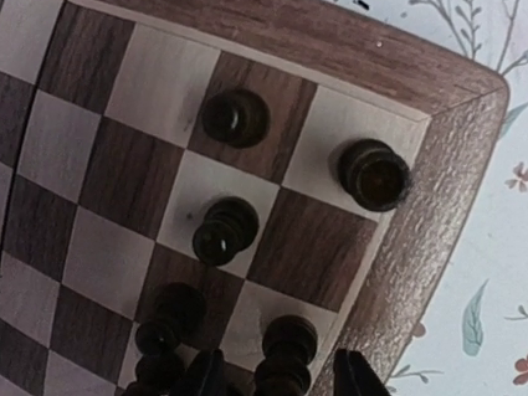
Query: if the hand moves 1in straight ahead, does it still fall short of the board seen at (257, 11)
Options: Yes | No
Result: Yes
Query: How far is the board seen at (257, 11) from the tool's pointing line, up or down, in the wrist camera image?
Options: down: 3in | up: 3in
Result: up: 3in
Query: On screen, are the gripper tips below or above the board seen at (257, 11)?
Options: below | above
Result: below
